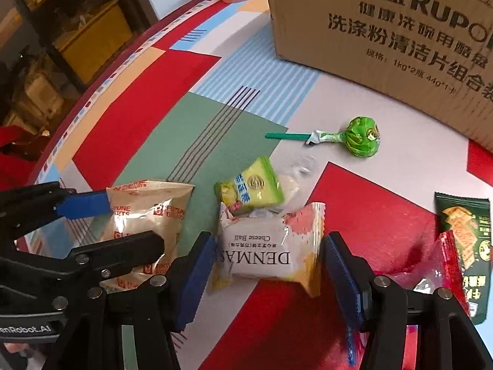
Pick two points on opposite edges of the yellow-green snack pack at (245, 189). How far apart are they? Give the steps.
True size: about 3.6 cm
Opposite edges: (219, 200), (276, 177)
Size in pixels = sqrt((276 - 219)^2 + (200 - 177)^2) = 61 px
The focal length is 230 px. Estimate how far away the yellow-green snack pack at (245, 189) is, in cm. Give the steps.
Distance = focal length * true size / size in pixels = 230 * 3.6 / 61 = 13.6 cm
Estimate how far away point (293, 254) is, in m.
0.102
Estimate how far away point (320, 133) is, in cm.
14.9
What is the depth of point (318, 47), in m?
0.163
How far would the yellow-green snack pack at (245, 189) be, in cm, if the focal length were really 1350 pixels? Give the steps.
Distance = focal length * true size / size in pixels = 1350 * 3.6 / 61 = 79.7 cm
